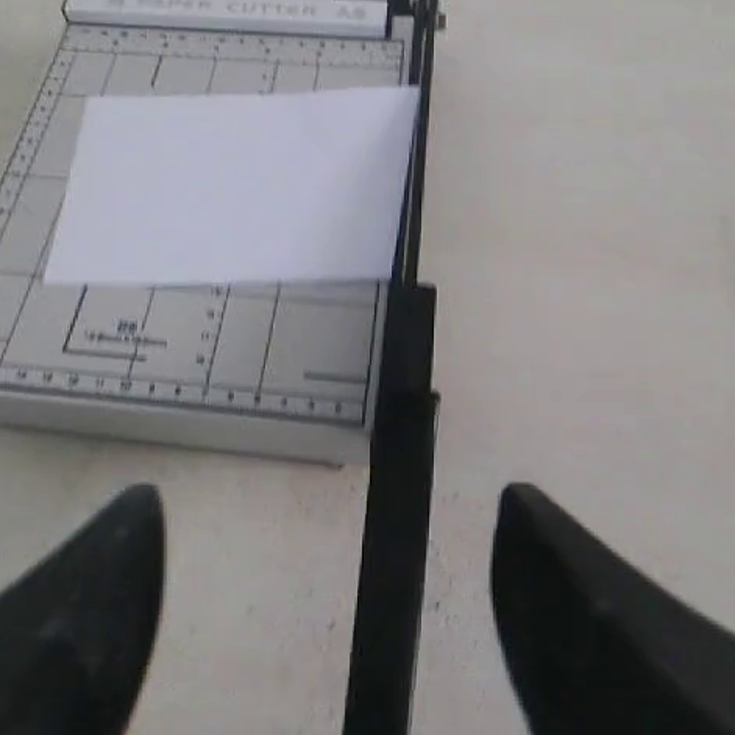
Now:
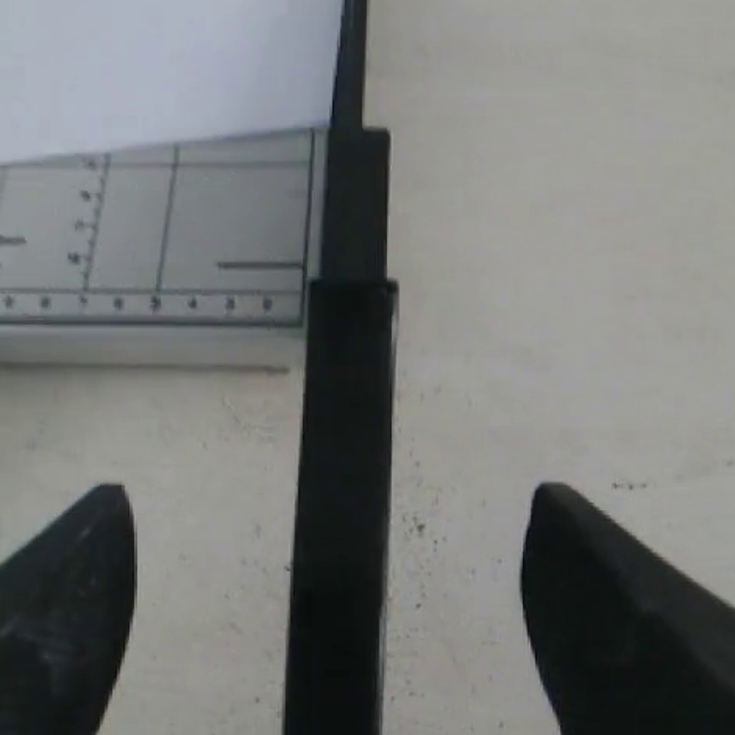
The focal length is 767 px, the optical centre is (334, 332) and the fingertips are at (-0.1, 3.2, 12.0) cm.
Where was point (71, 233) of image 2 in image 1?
[199, 341]
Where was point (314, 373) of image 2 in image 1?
[377, 458]
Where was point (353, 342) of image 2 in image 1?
[408, 429]
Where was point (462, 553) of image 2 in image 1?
[467, 628]
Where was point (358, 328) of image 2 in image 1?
[412, 420]
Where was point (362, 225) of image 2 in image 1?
[416, 351]
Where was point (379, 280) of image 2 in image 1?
[426, 391]
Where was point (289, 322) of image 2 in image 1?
[354, 422]
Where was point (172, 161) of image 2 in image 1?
[275, 295]
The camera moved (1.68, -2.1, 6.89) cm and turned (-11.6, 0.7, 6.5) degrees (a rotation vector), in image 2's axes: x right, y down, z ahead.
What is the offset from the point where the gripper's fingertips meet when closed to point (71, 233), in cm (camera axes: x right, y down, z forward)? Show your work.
Match in image 1: (199, 341)
Lens distortion: small
Without the rotation = (199, 341) rotated by (11.6, -0.7, -6.5) degrees = (180, 200)
Disparity in x = 180 - 71 = 109 px
Pixels from centre = 180 - 334 = -154 px
Depth = (focal length * move right - pixels from centre * move ahead) / disparity = (767 * 1.68 - (-154) * 6.89) / 109 = (1288.56 - (-1061.06)) / 109 = 2349.62 / 109 = 21.6 cm
Right of the camera = (x - centre x) * depth / focal length = (71 - 334) * 21.6 / 767 = -7.4 cm
Down from the camera = (y - centre y) * depth / focal length = (233 - 332) * 21.6 / 767 = -2.8 cm
From the fingertips = (right, down, depth) - fingertips = (-7.4, -2.8, 21.6) - (-0.1, 3.2, 12.0) = (-7.3, -6.0, 9.6) cm
Would the fingertips close on that exact spot? no
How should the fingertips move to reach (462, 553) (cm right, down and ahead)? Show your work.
Match in image 1: (467, 628)
Lens distortion: small
Without the rotation = (467, 628) rotated by (11.6, -0.7, -6.5) degrees = (473, 445)
Disparity in y = 445 - 553 = -108 px
Pixels from centre = 445 - 332 = 113 px
Depth = (focal length * move down - pixels from centre * move ahead) / disparity = (767 * (-2.1) - 113 * 6.89) / (-108) = (-1610.7 - 778.57) / (-108) = -2389.27 / (-108) = 22.1 cm
Right of the camera = (x - centre x) * depth / focal length = (462 - 334) * 22.1 / 767 = 3.7 cm
Down from the camera = (y - centre y) * depth / focal length = (553 - 332) * 22.1 / 767 = 6.4 cm
From the fingertips = (right, down, depth) - fingertips = (3.7, 6.4, 22.1) - (-0.1, 3.2, 12.0) = (3.8, 3.2, 10.1) cm
Would the fingertips close on that exact spot? no
